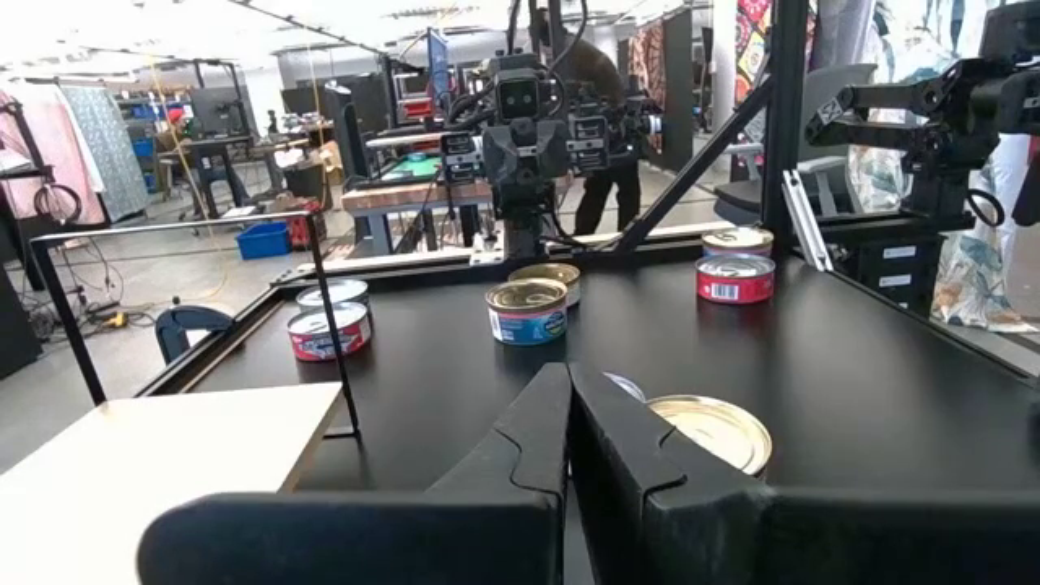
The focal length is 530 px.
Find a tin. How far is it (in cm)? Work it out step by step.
Position in the image: (528, 299)
Edges: (489, 312), (566, 312)
Span in pixels = 566 - 489 = 77 px
Physical span ~ 8.0 cm
Distance from the camera = focal length * physical span / span in pixels = 530 * 8.0 / 77 = 55.1 cm
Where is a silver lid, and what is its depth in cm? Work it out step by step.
Position in the image: (727, 265)
Edges: (696, 265), (774, 265)
Span in pixels = 774 - 696 = 78 px
Physical span ~ 8.5 cm
Distance from the camera = focal length * physical span / span in pixels = 530 * 8.5 / 78 = 57.8 cm
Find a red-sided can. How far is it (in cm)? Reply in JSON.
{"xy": [309, 325], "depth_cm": 56.9}
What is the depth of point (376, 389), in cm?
48.7
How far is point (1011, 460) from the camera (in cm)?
32.2
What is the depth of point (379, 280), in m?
0.763
